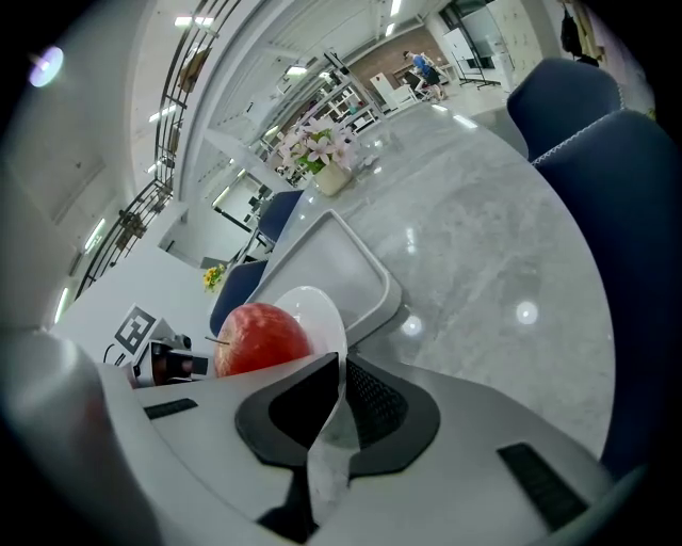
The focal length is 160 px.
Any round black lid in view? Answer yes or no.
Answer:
No
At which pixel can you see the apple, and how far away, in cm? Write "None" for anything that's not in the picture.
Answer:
column 261, row 336, 11.1 centimeters
